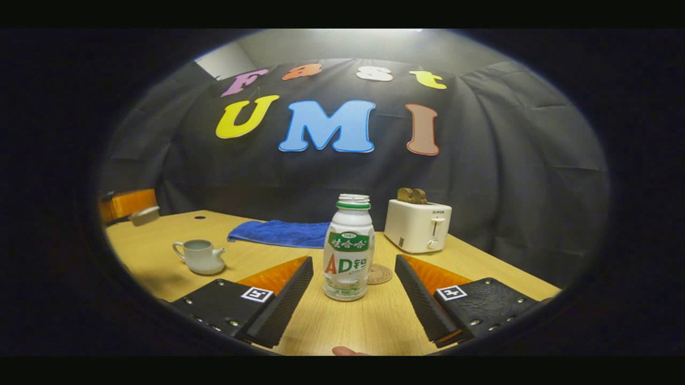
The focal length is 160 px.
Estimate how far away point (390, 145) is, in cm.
53.9
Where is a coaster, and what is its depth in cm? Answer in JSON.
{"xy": [381, 274], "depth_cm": 28.0}
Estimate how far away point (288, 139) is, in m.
0.542
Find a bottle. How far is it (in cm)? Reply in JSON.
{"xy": [350, 236], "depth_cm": 17.2}
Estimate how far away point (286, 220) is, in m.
0.601
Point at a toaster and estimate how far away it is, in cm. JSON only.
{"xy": [417, 222], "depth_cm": 36.4}
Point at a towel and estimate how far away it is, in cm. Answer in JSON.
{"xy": [276, 233], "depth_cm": 41.1}
